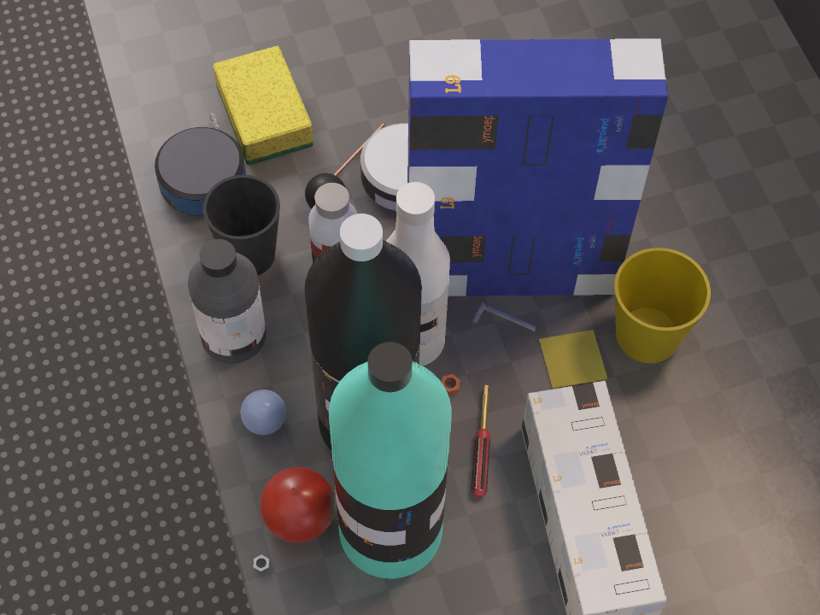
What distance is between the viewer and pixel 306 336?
133.7cm

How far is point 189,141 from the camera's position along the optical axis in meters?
1.40

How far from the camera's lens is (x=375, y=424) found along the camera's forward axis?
1.00 meters

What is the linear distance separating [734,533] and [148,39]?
0.77 m

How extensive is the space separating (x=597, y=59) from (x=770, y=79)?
436 millimetres

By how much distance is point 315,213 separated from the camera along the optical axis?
50.77 inches

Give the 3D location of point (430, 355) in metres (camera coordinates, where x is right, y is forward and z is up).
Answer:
(0.018, 1.312, -0.043)

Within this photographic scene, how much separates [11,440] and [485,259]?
1.02 m

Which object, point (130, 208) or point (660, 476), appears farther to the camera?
point (130, 208)

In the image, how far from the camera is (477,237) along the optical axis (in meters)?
1.27

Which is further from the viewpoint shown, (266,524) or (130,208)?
(130,208)

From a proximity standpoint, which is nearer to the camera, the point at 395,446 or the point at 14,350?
the point at 395,446

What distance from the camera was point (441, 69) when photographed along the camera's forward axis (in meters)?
1.11

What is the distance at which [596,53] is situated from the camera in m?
1.12

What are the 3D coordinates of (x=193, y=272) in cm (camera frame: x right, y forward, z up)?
(-18.5, 124.4, 3.0)

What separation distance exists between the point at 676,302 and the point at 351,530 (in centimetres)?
37.9

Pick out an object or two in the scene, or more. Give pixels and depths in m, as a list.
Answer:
- nut (259, 559): 1.227 m
- bottle (390, 461): 1.018 m

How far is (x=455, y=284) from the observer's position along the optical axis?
1339 millimetres
